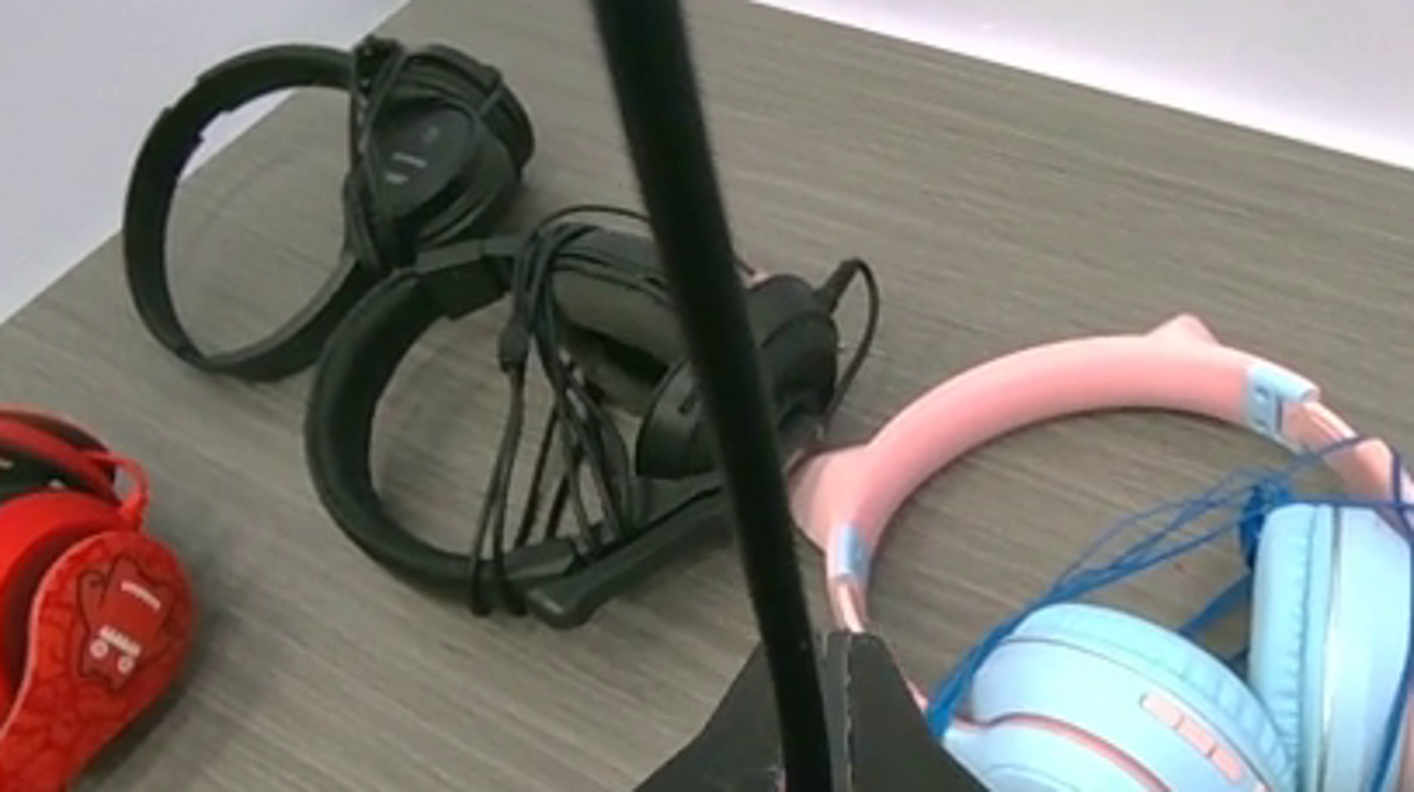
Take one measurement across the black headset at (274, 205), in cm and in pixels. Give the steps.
Physical size ≈ 17.6 cm
Opposite edges: (136, 308), (471, 60)
Size in pixels = √((471 - 136)² + (308 - 60)²) = 417 px
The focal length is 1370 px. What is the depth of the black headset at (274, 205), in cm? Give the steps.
Distance from the camera = focal length × physical size / size in pixels = 1370 × 17.6 / 417 = 57.8 cm
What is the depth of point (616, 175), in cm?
61.7
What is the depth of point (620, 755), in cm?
43.4
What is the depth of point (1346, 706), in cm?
34.0
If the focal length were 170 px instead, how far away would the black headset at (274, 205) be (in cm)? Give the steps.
Distance from the camera = focal length × physical size / size in pixels = 170 × 17.6 / 417 = 7.2 cm
